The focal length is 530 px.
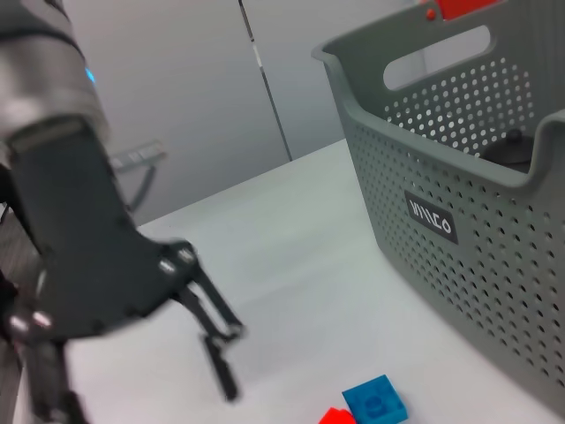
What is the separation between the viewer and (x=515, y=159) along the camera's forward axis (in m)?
0.461

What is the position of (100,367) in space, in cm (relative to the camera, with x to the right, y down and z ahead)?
(-16.4, 13.3, 47.1)

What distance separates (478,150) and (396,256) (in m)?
0.169

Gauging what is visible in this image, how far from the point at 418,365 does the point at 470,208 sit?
13.3 centimetres

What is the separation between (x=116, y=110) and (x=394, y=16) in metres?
0.469

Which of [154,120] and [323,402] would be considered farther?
[154,120]

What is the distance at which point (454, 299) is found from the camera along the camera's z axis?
345 mm

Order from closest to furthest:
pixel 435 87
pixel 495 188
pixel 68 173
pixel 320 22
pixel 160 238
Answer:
pixel 495 188, pixel 68 173, pixel 435 87, pixel 160 238, pixel 320 22

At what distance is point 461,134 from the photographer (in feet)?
1.683

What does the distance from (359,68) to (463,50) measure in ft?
1.189

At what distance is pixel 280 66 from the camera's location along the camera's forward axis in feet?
2.607

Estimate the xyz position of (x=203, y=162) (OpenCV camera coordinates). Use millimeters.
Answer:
(-131, -82, 831)

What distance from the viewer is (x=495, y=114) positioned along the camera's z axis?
20.26 inches

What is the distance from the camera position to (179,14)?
741 millimetres

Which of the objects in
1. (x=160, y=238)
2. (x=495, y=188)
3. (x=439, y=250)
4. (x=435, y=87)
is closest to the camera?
(x=495, y=188)

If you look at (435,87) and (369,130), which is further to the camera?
(435,87)

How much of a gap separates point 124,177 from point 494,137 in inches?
21.22

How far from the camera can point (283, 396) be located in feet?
1.231

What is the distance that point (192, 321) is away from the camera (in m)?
0.487

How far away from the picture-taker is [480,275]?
0.300 m

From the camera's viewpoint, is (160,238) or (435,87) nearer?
(435,87)

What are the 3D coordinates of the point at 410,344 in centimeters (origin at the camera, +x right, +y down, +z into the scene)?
(8.7, 9.2, 37.9)

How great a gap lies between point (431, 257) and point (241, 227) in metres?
0.304
